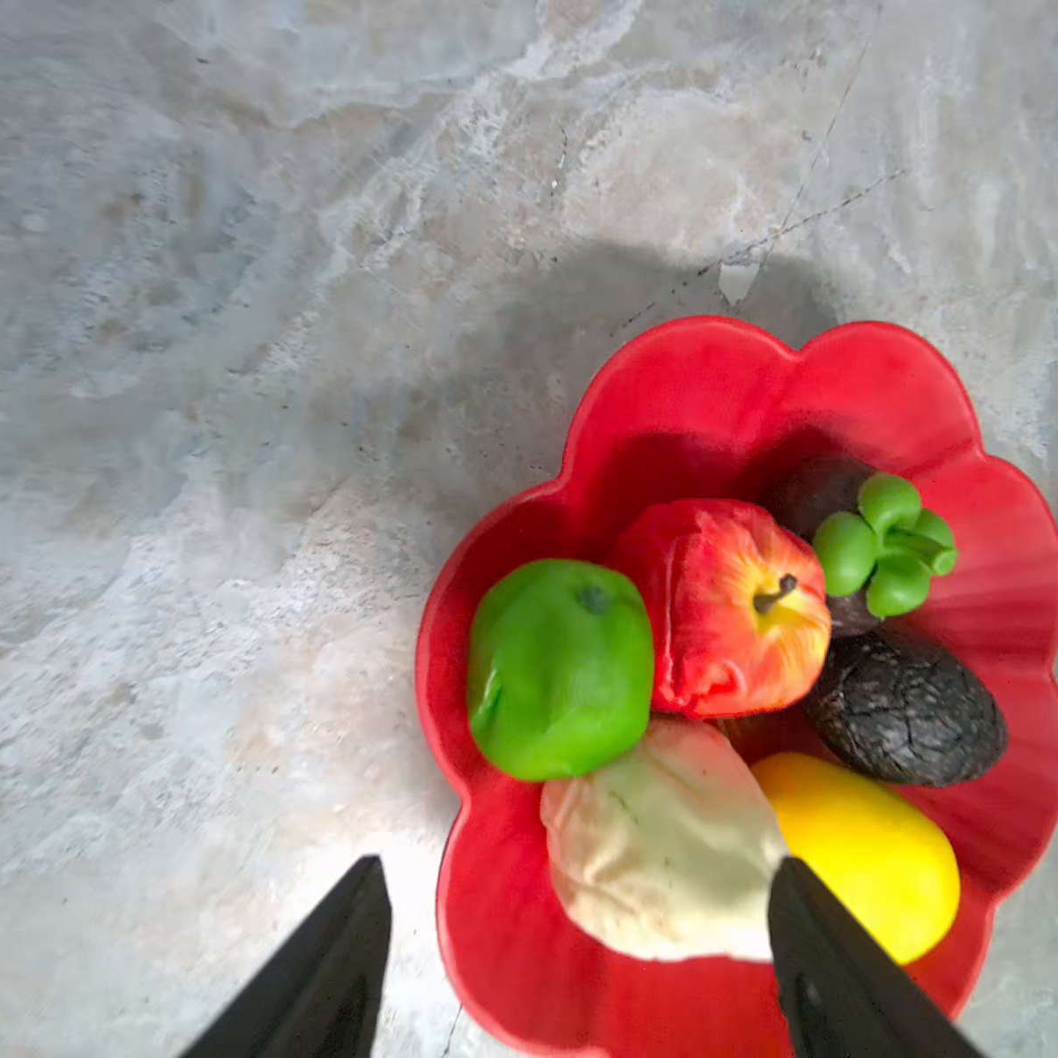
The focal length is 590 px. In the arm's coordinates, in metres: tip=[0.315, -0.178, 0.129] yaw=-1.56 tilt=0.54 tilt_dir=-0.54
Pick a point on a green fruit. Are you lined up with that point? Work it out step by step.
Green fruit: at (560, 669)
Where the gripper would land: (499, 754)
Offset right in the image: about 0.011 m
Offset up in the image: about 0.023 m
Image right, in the arm's axes = (cos(yaw), sin(yaw)) = (cos(-1.56), sin(-1.56)) = (0.011, -1.000)
Image up, in the arm's axes = (-sin(yaw), cos(yaw)) = (1.000, 0.011)
Move = offset right * image right + offset up * image up = 0.011 * (0.011, -1.000) + 0.023 * (1.000, 0.011) = (0.023, -0.011) m
Goal = tip + move = (0.315, -0.178) + (0.023, -0.011) = (0.338, -0.189) m
Distance to move = sqrt(0.023^2 + (-0.011)^2) = 0.025 m
Lined up (within 0.02 m)? 0.025 >= 0.02, so no
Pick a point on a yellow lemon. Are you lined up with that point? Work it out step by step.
Yellow lemon: at (867, 857)
Where the gripper would land: (499, 754)
Offset right in the image: about 0.120 m
Offset up in the image: about -0.044 m
Image right, in the arm's axes = (cos(yaw), sin(yaw)) = (cos(-1.56), sin(-1.56)) = (0.011, -1.000)
Image up, in the arm's axes = (-sin(yaw), cos(yaw)) = (1.000, 0.011)
Move = offset right * image right + offset up * image up = 0.120 * (0.011, -1.000) + (-0.044) * (1.000, 0.011) = (-0.043, -0.120) m
Goal = tip + move = (0.315, -0.178) + (-0.043, -0.120) = (0.272, -0.298) m
Distance to move = sqrt((-0.043)^2 + (-0.120)^2) = 0.127 m
Lined up (within 0.02 m)? 0.127 >= 0.02, so no
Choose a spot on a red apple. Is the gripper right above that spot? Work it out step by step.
Red apple: at (728, 609)
Where the gripper would land: (499, 754)
Offset right in the image: about 0.060 m
Offset up in the image: about 0.033 m
Image right, in the arm's axes = (cos(yaw), sin(yaw)) = (cos(-1.56), sin(-1.56)) = (0.011, -1.000)
Image up, in the arm's axes = (-sin(yaw), cos(yaw)) = (1.000, 0.011)
Move = offset right * image right + offset up * image up = 0.060 * (0.011, -1.000) + 0.033 * (1.000, 0.011) = (0.034, -0.060) m
Goal = tip + move = (0.315, -0.178) + (0.034, -0.060) = (0.349, -0.238) m
Distance to move = sqrt(0.034^2 + (-0.060)^2) = 0.069 m
Lined up (within 0.02 m)? 0.069 >= 0.02, so no
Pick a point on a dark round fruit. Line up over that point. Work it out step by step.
Dark round fruit: at (883, 545)
Where the gripper would land: (499, 754)
Offset right in the image: about 0.125 m
Offset up in the image: about 0.050 m
Image right, in the arm's axes = (cos(yaw), sin(yaw)) = (cos(-1.56), sin(-1.56)) = (0.011, -1.000)
Image up, in the arm's axes = (-sin(yaw), cos(yaw)) = (1.000, 0.011)
Move = offset right * image right + offset up * image up = 0.125 * (0.011, -1.000) + 0.050 * (1.000, 0.011) = (0.051, -0.124) m
Goal = tip + move = (0.315, -0.178) + (0.051, -0.124) = (0.366, -0.302) m
Distance to move = sqrt(0.051^2 + (-0.124)^2) = 0.134 m
Lined up already (within 0.02 m)? 0.134 >= 0.02, so no
